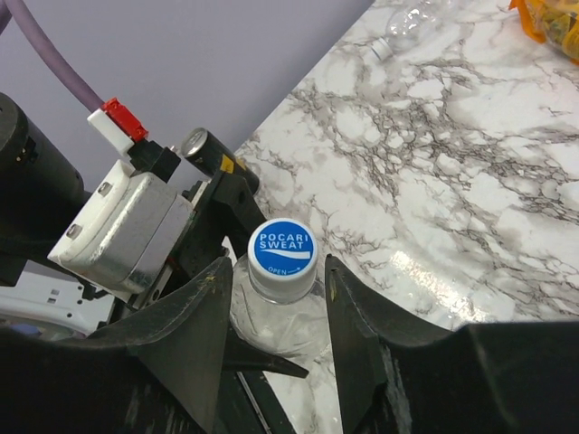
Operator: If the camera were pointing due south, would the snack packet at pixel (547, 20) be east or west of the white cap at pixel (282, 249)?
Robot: west
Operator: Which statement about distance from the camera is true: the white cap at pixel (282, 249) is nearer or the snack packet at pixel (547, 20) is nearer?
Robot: the white cap is nearer
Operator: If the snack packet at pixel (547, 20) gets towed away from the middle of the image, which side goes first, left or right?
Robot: right
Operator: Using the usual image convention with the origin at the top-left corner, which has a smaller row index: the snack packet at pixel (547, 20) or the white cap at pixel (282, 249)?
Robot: the snack packet
